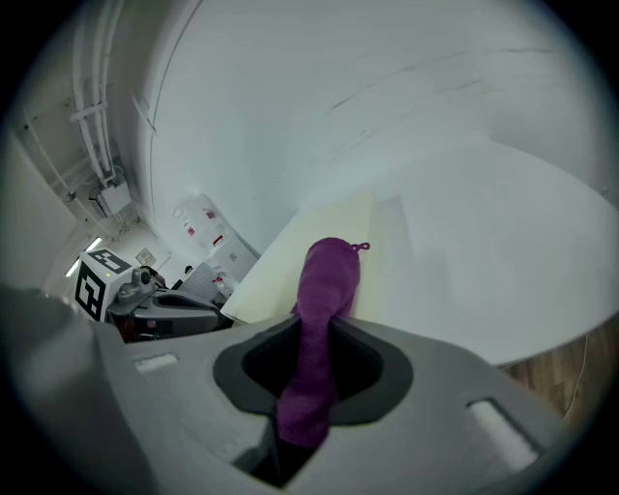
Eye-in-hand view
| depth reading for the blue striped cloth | not visible |
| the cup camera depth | not in the image |
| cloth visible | yep |
